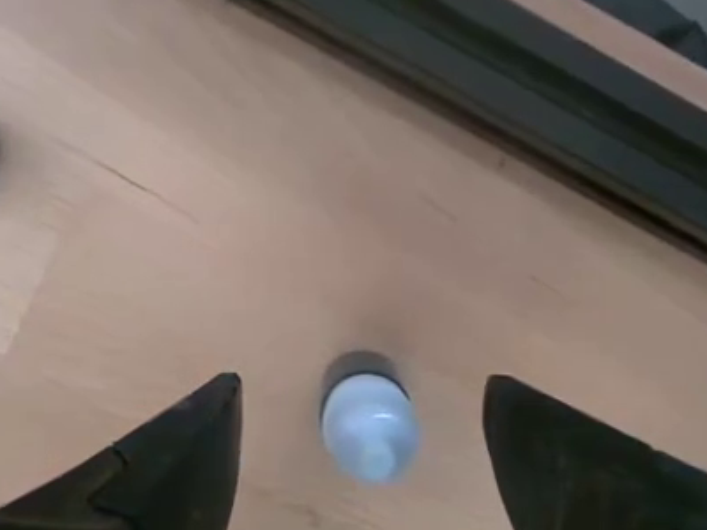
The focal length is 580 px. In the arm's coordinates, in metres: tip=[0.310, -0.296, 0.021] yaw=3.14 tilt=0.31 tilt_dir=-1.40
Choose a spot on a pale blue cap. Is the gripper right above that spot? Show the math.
Pale blue cap: pixel (368, 423)
Spot straight below the gripper: (370, 414)
Offset right in the image ~ -0.001 m
Offset up in the image ~ 0.000 m
Image right, in the arm's axes = (cos(yaw), sin(yaw)) = (cos(3.14), sin(3.14)) = (-1.000, 0.002)
Image up, in the arm's axes = (-sin(yaw), cos(yaw)) = (-0.002, -1.000)
Move = offset right * image right + offset up * image up = -0.001 * (-1.000, 0.002) + 0.000 * (-0.002, -1.000) = (0.001, 0.000) m
New position = tip + move = (0.310, -0.296) + (0.001, 0.000) = (0.311, -0.296) m
Length of the move = sqrt(0.001**2 + 0.000**2) = 0.001 m
Lined up (within 0.02 m)? 0.001 < 0.02, so yes
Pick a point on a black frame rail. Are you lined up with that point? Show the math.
Black frame rail: pixel (582, 121)
Spot straight below the gripper: (370, 414)
Offset right in the image ~ 0.044 m
Offset up in the image ~ 0.058 m
Image right, in the arm's axes = (cos(yaw), sin(yaw)) = (cos(3.14), sin(3.14)) = (-1.000, 0.002)
Image up, in the arm's axes = (-sin(yaw), cos(yaw)) = (-0.002, -1.000)
Move = offset right * image right + offset up * image up = 0.044 * (-1.000, 0.002) + 0.058 * (-0.002, -1.000) = (-0.044, -0.058) m
New position = tip + move = (0.310, -0.296) + (-0.044, -0.058) = (0.266, -0.354) m
Length of the move = sqrt((-0.044)**2 + (-0.058)**2) = 0.073 m
Lined up (within 0.02 m)? 0.073 >= 0.02, so no
